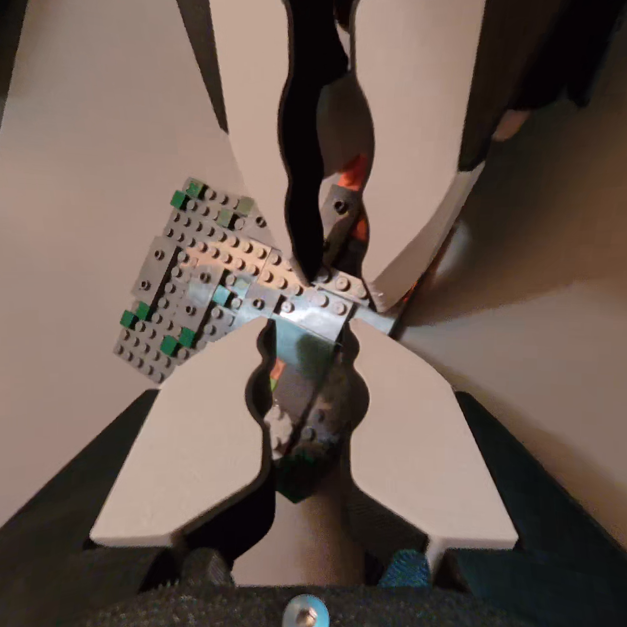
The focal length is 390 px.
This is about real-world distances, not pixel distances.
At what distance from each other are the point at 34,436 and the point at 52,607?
21.2 centimetres

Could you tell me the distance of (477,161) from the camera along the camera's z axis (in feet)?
0.300

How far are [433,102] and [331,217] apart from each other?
0.248 ft

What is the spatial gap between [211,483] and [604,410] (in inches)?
4.55

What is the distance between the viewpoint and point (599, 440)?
11.3 cm

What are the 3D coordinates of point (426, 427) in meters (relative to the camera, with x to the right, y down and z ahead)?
(0.024, 0.025, 0.082)

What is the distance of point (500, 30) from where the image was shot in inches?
3.01

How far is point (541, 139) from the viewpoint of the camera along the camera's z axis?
140 millimetres

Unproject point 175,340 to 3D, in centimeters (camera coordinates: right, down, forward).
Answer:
(-6.3, 1.4, 17.9)

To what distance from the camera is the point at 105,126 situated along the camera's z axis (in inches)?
9.64

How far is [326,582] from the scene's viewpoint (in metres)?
0.136

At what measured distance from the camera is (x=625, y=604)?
0.168 feet

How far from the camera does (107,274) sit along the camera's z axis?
0.219 metres

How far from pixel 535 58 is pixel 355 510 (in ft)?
0.293

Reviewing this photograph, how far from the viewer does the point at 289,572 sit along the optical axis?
0.466 feet

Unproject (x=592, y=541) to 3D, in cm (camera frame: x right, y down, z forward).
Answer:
(4.5, 3.7, 5.9)

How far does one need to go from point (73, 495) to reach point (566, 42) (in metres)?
0.131
